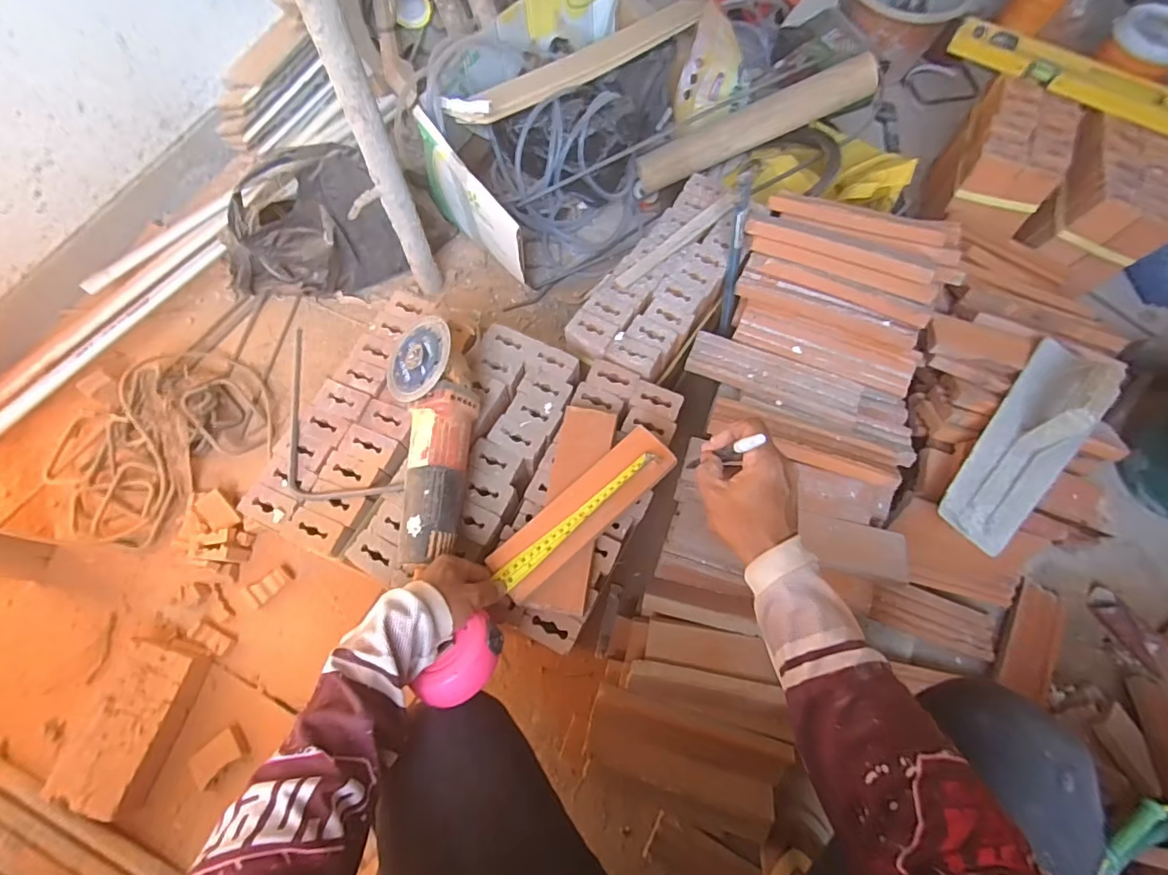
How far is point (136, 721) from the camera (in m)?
0.66
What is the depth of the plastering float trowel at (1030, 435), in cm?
64.3
